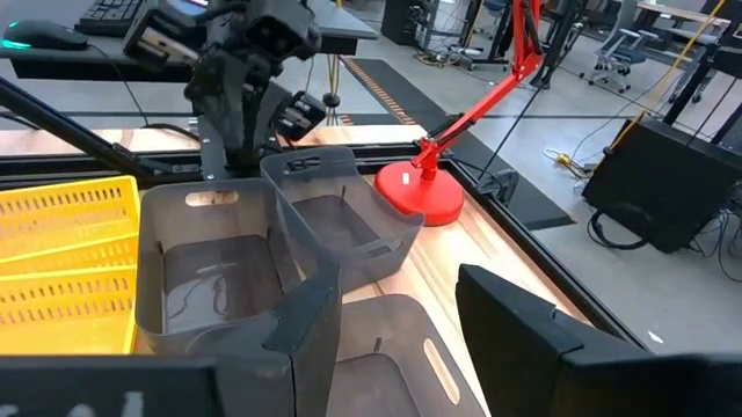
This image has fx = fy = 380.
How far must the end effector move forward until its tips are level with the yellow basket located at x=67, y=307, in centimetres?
19.6 centimetres
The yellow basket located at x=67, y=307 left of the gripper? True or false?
true
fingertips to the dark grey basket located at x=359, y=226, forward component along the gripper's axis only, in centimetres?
40.0 centimetres
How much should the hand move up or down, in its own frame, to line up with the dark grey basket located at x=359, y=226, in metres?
down by 0.154 metres
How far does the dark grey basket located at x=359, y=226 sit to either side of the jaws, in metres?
left by 0.024 metres
